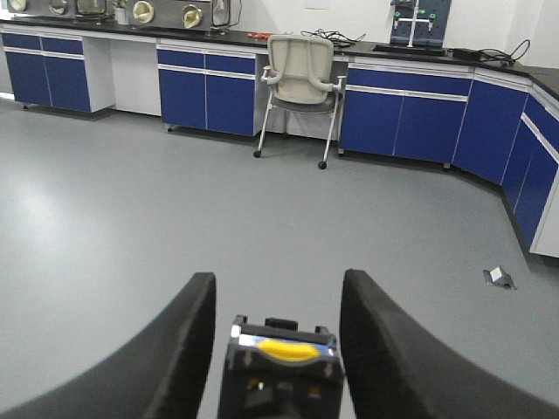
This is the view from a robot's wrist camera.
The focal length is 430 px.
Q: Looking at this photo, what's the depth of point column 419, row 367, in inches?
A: 2.9 in
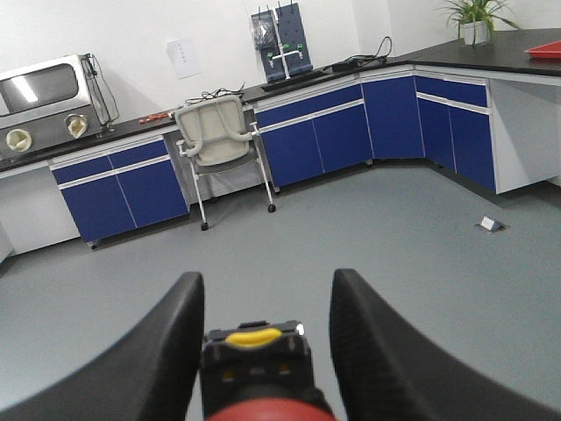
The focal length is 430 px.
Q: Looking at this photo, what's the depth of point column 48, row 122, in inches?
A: 118.7 in
